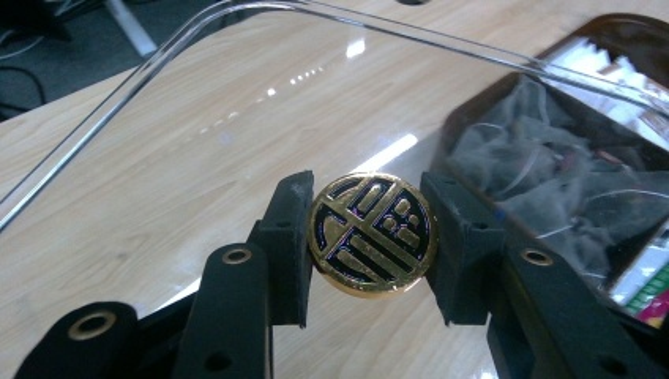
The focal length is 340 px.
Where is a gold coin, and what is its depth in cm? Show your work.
Position in the image: (373, 232)
Edges: (373, 174), (373, 297)
Size in the image = 297 - 174 = 123 px
True size ≈ 3.4 cm
Distance from the camera = focal length · true size / size in the image = 340 · 3.4 / 123 = 9.4 cm
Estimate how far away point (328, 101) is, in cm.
32.0
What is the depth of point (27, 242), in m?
0.244
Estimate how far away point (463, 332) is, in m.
0.208
